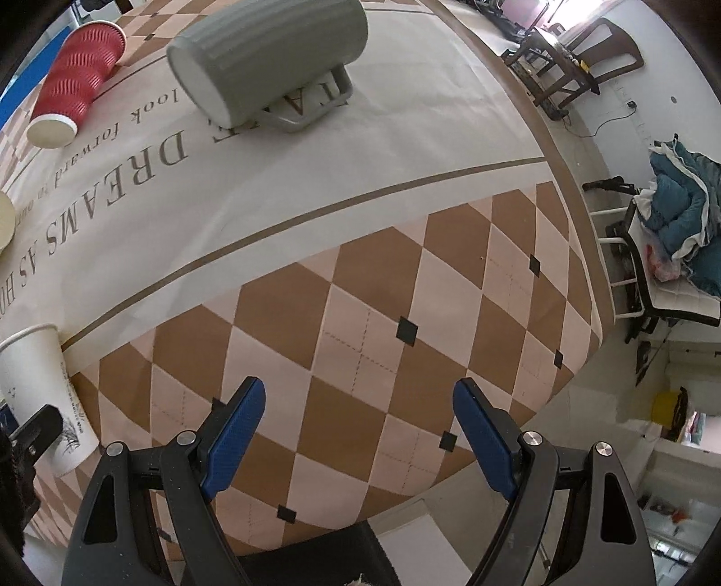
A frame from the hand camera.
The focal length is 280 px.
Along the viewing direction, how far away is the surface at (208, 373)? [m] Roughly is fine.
approximately 0.14 meters
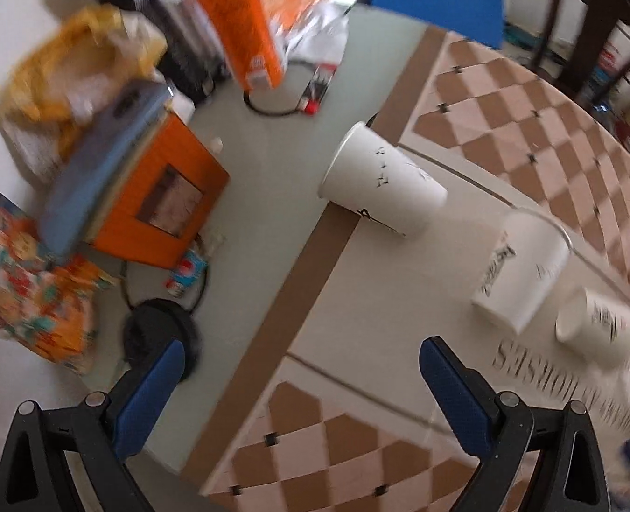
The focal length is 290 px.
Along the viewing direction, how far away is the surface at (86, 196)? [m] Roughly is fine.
approximately 0.16 meters
